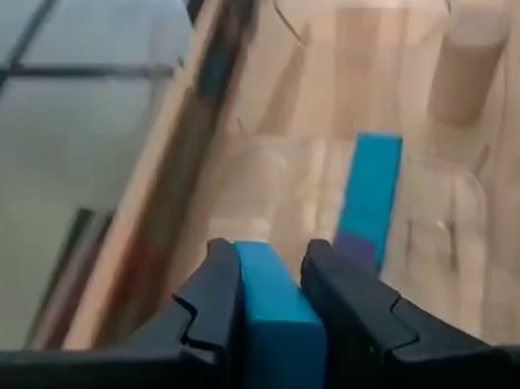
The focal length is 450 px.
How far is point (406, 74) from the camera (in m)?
0.284
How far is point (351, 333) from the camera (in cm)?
6.9
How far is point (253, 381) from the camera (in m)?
0.072
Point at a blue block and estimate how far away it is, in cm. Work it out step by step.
Position in the image: (285, 334)
Edges: (244, 336), (324, 335)
Size in pixels = sqrt((324 - 244)^2 + (336 - 335)^2) = 80 px
Actual size ≈ 1.3 cm
Distance = focal length * actual size / size in pixels = 450 * 1.3 / 80 = 7.3 cm
